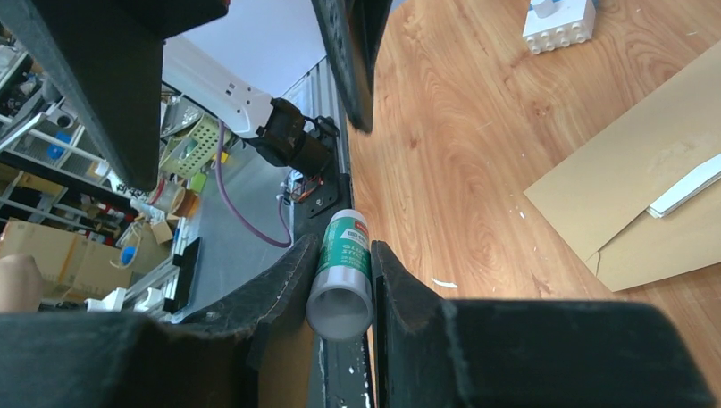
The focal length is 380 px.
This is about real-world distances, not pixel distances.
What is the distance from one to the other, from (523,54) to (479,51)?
7.0cm

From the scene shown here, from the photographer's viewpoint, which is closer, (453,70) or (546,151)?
(546,151)

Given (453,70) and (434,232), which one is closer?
(434,232)

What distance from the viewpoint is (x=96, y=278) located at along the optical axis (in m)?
3.409

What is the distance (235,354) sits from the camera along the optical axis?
2.13 inches

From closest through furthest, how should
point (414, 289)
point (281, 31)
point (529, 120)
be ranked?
point (414, 289)
point (529, 120)
point (281, 31)

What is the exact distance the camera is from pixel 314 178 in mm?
639

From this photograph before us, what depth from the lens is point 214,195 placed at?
0.932m

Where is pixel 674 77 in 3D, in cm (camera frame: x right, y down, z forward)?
(27.9, -11.2, 33.6)

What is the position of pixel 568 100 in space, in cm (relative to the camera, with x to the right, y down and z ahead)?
(21.9, -10.9, 39.9)

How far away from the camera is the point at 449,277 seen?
1.339 ft

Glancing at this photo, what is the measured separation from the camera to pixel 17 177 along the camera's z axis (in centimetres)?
405.6

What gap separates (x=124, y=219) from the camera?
175.83 inches

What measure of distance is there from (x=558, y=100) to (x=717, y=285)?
22.3 cm

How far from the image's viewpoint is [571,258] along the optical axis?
1.096ft

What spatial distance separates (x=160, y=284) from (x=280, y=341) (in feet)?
3.128

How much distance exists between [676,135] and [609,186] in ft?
0.207
